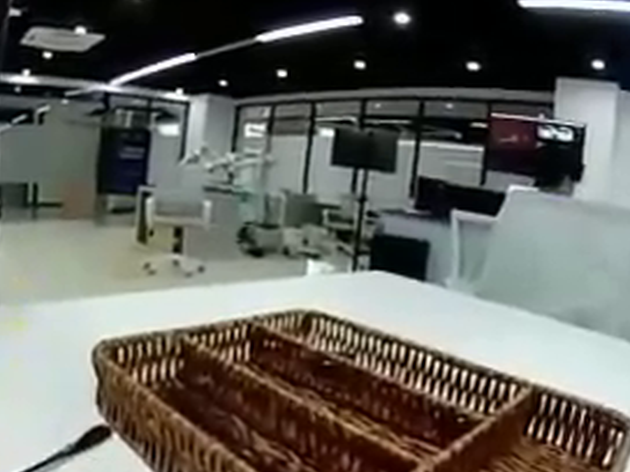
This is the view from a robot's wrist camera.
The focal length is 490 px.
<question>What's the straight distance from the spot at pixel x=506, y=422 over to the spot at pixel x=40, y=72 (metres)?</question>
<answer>6.41 metres.</answer>
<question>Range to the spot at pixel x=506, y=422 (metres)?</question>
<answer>0.31 metres.</answer>
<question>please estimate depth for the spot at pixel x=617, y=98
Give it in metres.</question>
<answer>4.40 metres.</answer>
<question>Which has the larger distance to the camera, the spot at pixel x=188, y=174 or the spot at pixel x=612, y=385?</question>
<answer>The spot at pixel x=188, y=174.</answer>
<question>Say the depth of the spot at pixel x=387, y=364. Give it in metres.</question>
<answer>0.45 metres.</answer>
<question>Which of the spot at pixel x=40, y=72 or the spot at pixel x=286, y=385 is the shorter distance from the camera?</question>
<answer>The spot at pixel x=286, y=385.</answer>
